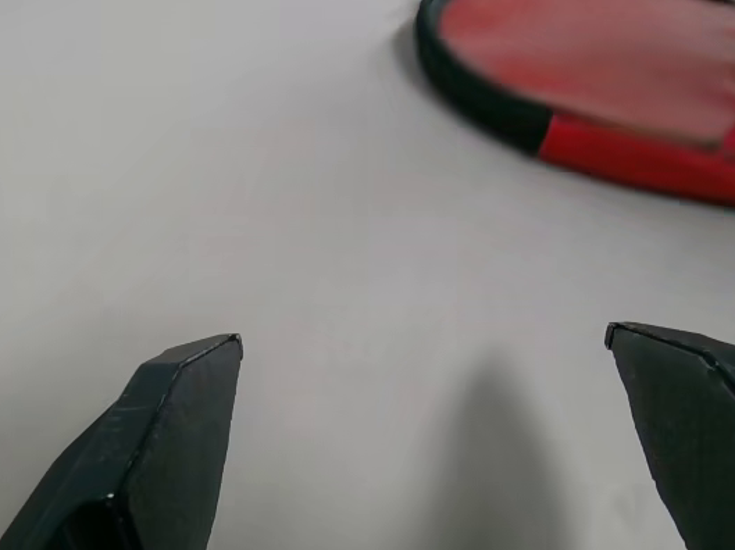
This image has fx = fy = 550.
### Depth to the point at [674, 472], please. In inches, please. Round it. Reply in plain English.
From the lens, the point at [674, 472] is about 3 inches away.

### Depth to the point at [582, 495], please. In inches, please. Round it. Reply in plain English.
From the lens, the point at [582, 495] is about 4 inches away.

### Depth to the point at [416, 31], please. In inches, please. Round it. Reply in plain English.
From the lens, the point at [416, 31] is about 9 inches away.

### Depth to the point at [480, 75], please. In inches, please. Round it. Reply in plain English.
From the lens, the point at [480, 75] is about 8 inches away.

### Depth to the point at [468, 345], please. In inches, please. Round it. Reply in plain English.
From the lens, the point at [468, 345] is about 5 inches away.

